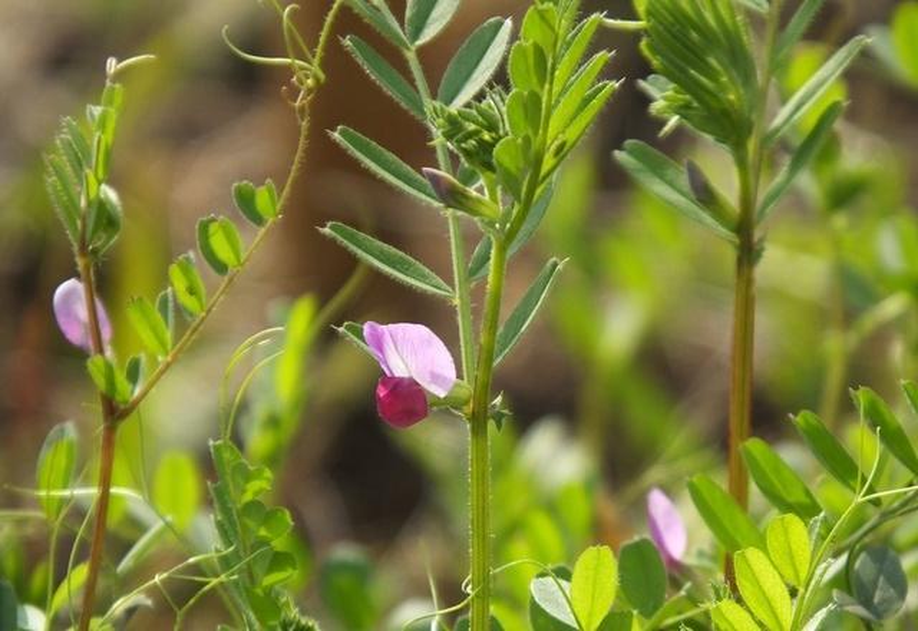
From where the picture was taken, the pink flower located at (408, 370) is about 0.405 m away.
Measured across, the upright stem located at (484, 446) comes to 0.003 m.
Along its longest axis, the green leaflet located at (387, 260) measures 0.022 m.
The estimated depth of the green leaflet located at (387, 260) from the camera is 0.434 m.
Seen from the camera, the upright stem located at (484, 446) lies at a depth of 0.402 m.
